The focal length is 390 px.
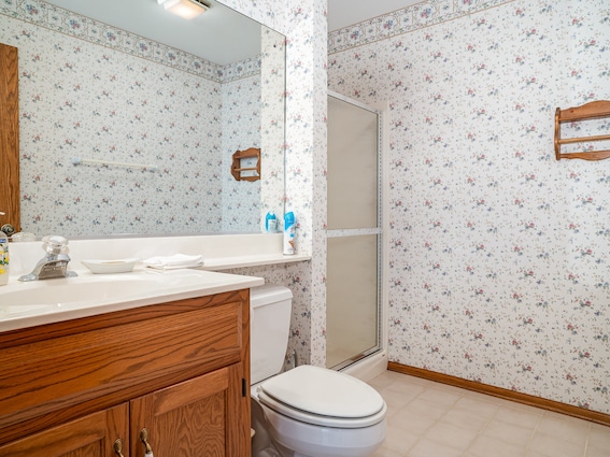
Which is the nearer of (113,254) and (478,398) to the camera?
(113,254)

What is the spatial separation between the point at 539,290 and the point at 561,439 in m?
0.77

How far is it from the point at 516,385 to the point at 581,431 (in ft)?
1.21

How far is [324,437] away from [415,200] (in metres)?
1.88

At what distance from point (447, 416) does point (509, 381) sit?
0.50m

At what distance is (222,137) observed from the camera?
188cm

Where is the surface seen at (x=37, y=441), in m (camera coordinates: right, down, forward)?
(-0.49, 0.39, 0.69)

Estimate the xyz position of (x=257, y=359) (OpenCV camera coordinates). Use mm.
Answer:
(-190, 524, 1546)

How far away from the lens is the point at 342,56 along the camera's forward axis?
122 inches

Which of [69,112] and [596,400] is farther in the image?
[596,400]

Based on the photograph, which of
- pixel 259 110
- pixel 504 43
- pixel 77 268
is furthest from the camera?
pixel 504 43

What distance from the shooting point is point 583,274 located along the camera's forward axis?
217 cm

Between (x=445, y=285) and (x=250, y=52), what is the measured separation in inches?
74.3

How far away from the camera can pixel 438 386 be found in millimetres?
2600

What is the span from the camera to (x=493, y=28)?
2.44m

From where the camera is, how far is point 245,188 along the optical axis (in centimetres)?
199

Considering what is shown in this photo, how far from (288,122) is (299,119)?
74mm

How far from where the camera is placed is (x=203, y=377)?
0.97 m

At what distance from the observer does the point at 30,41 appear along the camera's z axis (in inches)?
50.0

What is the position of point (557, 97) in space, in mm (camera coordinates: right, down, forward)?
(1420, -738, 2233)

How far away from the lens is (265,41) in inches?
80.0

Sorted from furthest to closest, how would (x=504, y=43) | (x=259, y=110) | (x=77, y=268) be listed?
1. (x=504, y=43)
2. (x=259, y=110)
3. (x=77, y=268)
